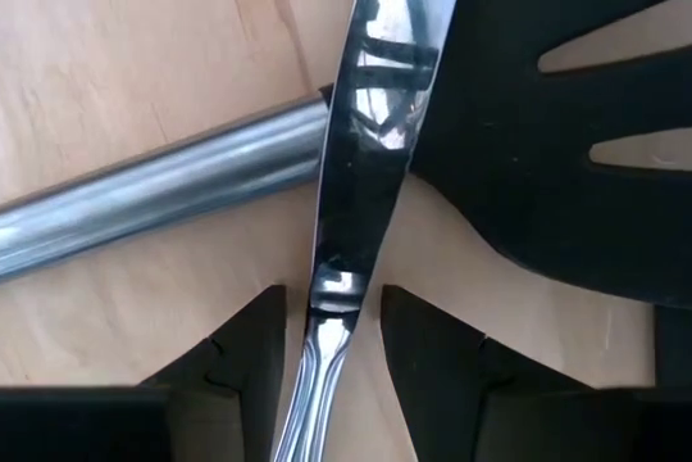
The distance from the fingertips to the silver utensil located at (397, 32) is 66 millimetres.
